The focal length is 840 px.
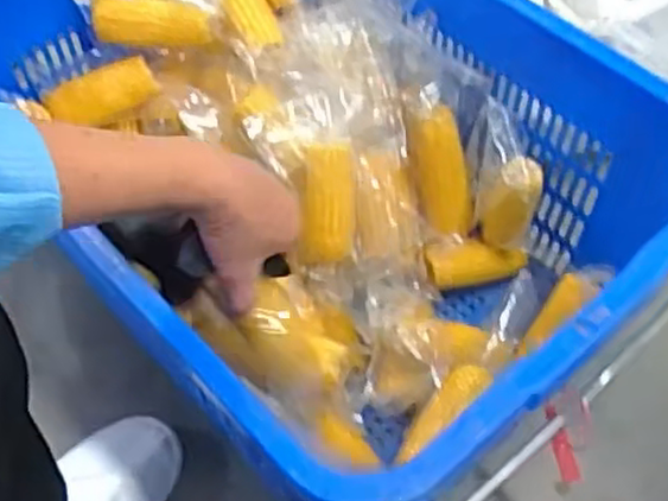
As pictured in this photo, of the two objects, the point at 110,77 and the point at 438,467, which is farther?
the point at 110,77

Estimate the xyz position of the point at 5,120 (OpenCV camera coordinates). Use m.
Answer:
(-0.172, -0.068, 0.432)

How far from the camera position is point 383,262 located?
0.806 meters

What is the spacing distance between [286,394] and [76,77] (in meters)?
0.412

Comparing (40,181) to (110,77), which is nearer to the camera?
(40,181)

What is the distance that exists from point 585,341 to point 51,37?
59.7 centimetres

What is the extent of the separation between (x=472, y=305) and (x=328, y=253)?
0.195 m

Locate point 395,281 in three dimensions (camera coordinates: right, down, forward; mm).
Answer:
(57, 29, 795)

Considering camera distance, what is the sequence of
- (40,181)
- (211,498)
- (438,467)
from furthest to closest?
(211,498) → (438,467) → (40,181)

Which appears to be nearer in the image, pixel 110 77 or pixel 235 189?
pixel 235 189

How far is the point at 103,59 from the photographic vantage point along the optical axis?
85.4 centimetres

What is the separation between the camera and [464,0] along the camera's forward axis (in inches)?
30.90

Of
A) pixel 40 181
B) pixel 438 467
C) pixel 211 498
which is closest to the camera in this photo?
pixel 40 181

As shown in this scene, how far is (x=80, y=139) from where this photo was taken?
0.466 meters

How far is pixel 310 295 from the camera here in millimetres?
810

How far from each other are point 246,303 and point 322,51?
355mm

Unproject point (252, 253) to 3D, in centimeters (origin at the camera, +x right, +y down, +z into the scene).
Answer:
(-5.4, 0.2, 55.3)

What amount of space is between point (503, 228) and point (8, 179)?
530 millimetres

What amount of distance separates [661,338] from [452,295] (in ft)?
0.852

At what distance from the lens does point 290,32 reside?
2.896 ft

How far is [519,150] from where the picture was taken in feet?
2.710

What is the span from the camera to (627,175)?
29.59 inches

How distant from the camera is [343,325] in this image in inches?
33.29
